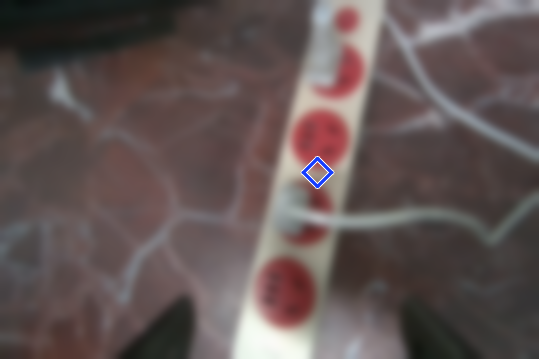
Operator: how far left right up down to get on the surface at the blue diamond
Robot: 11 mm to the right and 21 mm up in the gripper frame.
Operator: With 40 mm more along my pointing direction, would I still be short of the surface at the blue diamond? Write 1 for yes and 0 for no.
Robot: 1
